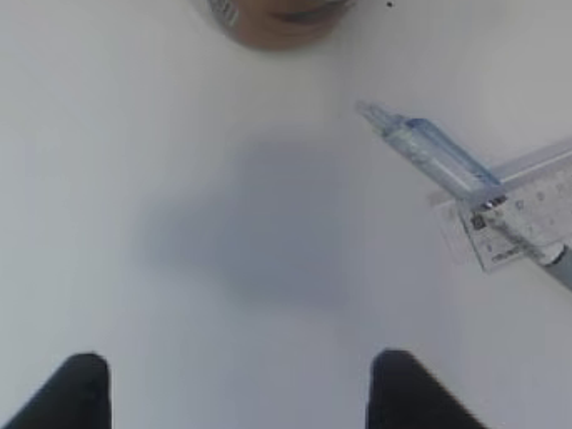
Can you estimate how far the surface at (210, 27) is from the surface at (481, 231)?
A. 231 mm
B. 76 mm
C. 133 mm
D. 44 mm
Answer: C. 133 mm
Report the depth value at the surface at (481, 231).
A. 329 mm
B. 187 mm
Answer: A. 329 mm
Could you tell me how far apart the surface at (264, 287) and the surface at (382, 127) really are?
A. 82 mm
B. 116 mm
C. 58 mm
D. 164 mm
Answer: A. 82 mm
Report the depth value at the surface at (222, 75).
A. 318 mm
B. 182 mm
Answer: A. 318 mm
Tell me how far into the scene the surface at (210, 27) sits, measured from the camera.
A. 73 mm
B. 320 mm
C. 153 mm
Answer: B. 320 mm
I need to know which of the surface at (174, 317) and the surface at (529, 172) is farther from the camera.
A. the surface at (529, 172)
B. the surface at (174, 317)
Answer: A. the surface at (529, 172)
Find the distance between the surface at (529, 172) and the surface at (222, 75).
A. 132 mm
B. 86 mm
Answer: A. 132 mm
